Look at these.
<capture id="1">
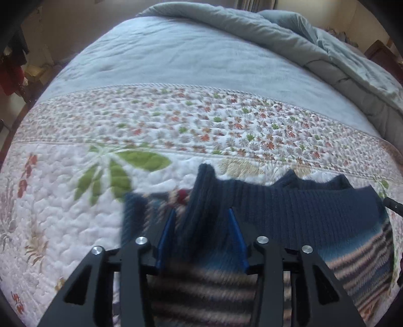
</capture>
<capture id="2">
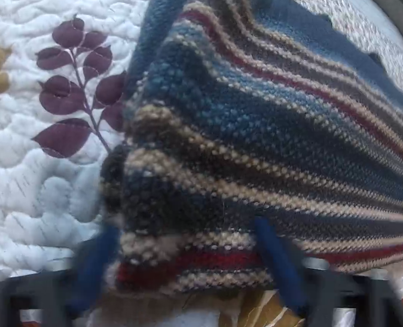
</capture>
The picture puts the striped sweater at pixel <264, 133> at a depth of 0.11 m.
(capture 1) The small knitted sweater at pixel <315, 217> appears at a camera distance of 0.14 m.
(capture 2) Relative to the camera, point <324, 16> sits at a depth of 0.22 m.
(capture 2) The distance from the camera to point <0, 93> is 0.09 m.
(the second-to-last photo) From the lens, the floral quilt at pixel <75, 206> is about 0.15 m away.
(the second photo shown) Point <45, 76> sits 0.10 m from the camera.
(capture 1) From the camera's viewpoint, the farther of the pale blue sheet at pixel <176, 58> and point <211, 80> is the pale blue sheet at pixel <176, 58>.
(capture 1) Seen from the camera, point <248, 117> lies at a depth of 0.24 m.
